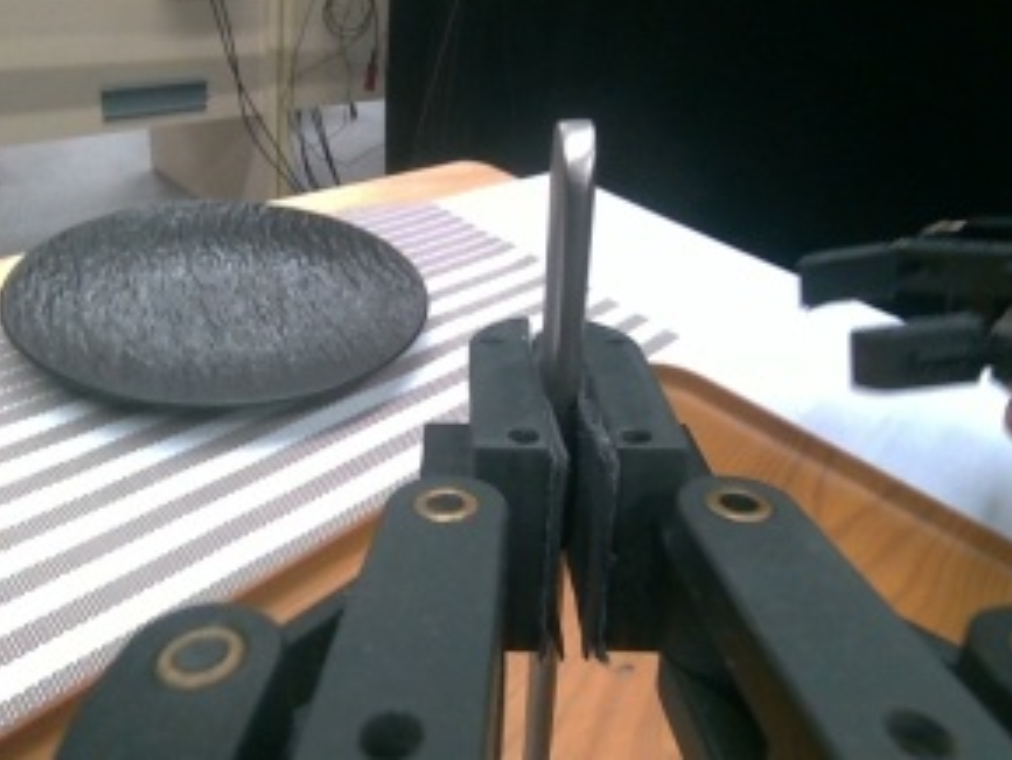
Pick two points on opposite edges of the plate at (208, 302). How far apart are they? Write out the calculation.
True size ≈ 20.0 cm
Opposite edges: (1, 304), (425, 304)
Apparent size = 425 - 1 = 424 px
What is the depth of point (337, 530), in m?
0.281
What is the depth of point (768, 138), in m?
1.114
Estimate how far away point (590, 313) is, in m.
0.473
